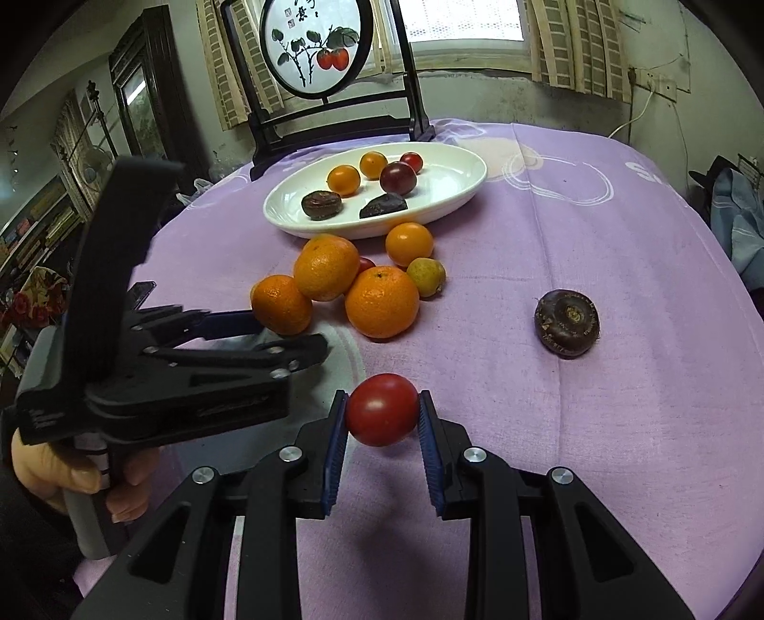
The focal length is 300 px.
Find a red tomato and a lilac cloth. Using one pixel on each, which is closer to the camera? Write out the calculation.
Red tomato: at (382, 409), depth ~ 10.6 cm
Lilac cloth: at (549, 267), depth ~ 20.0 cm
Depths: 10.6 < 20.0
Closer to the camera: red tomato
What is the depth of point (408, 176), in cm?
28.0
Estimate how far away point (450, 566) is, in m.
0.095
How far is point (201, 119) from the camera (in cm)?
109.5
